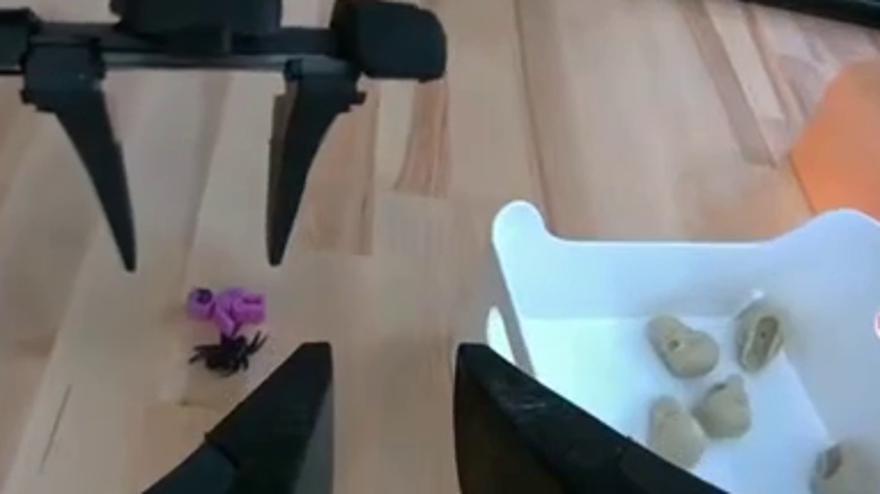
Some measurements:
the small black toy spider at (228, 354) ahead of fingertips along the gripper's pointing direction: 19.0 centimeters.
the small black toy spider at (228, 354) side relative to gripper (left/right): Left.
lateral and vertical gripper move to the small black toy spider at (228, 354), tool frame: Left: 5.8 centimeters, down: 9.4 centimeters.
